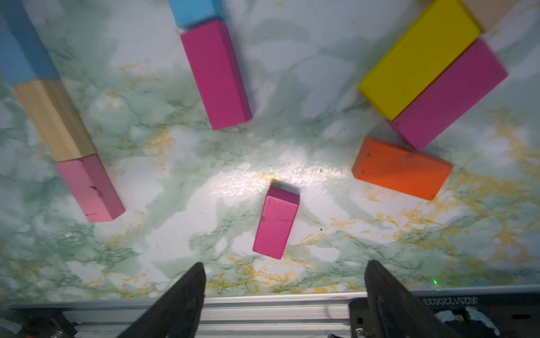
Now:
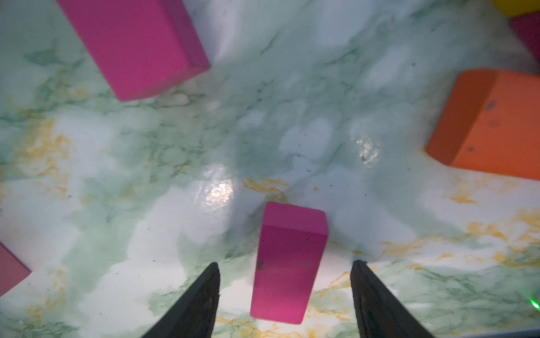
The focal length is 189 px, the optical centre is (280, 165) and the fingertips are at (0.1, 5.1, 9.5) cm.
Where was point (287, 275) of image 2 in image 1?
[276, 227]
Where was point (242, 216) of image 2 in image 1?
[255, 192]
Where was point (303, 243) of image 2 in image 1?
[286, 209]
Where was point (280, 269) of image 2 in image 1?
[272, 222]
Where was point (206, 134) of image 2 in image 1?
[244, 147]
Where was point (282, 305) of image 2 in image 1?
[271, 245]
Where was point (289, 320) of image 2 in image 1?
[273, 256]
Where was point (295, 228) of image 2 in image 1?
[282, 200]
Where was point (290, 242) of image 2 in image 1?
[279, 207]
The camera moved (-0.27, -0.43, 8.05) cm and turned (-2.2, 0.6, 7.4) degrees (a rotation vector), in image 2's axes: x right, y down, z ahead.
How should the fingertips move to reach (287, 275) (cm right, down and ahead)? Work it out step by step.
Match in image 1: (276, 227)
Lens distortion: small
Without the rotation = (276, 227) rotated by (2.2, -0.6, -7.4) degrees = (282, 219)
Parallax in y = 219 - 275 = -56 px
Pixels from centre = 219 - 165 = 54 px
Depth = (focal length * move down - pixels from centre * move ahead) / parallax = (189 * (-0.43) - 54 * 8.05) / (-56) = (-81.27 - 434.7) / (-56) = -515.97 / (-56) = 9.2 cm
Right of the camera: about 0.4 cm
Down from the camera: about 5.0 cm
Offset = (right, down, depth) - fingertips = (0.4, 5.0, 9.2) - (0.1, 5.1, 9.5) = (0.3, -0.1, -0.3) cm
Between the fingers? yes
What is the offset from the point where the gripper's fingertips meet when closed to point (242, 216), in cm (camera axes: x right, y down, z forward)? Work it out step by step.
Match in image 1: (255, 192)
Lens distortion: small
Without the rotation = (255, 192) rotated by (2.2, -0.6, -7.4) degrees = (256, 188)
Parallax in y = 188 - 216 = -28 px
Pixels from centre = 188 - 165 = 23 px
Depth = (focal length * move down - pixels from centre * move ahead) / parallax = (189 * (-0.43) - 23 * 8.05) / (-28) = (-81.27 - 185.15) / (-28) = -266.42 / (-28) = 9.5 cm
Right of the camera: about -1.9 cm
Down from the camera: about 2.4 cm
Offset = (right, down, depth) - fingertips = (-1.9, 2.4, 9.5) - (0.1, 5.1, 9.5) = (-2.0, -2.7, 0.0) cm
Between the fingers? no
